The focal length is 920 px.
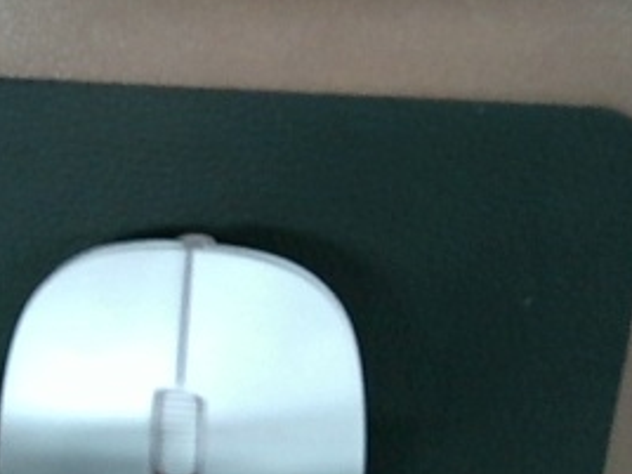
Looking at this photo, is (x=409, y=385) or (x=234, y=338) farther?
(x=409, y=385)

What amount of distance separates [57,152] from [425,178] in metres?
0.059

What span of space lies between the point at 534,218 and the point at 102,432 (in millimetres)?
76

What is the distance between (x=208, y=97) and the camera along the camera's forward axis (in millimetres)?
143

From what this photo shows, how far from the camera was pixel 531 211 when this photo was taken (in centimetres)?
15.1

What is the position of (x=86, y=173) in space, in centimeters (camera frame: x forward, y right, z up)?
(14.6, -3.7, 1.0)

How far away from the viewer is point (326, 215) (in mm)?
150

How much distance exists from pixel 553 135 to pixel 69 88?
7.7 centimetres

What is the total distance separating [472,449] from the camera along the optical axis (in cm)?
16.5

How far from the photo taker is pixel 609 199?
0.151 meters

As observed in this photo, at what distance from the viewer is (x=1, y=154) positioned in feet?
0.473

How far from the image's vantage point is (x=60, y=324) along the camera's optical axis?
137 millimetres

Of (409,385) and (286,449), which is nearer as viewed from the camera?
(286,449)

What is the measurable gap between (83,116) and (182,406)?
4.8 centimetres

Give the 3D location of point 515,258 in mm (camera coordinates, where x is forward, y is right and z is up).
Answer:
(153, 32, -3)

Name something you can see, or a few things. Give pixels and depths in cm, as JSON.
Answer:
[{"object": "mouse", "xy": [182, 458], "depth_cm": 13.9}]

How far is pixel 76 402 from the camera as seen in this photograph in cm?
13.7
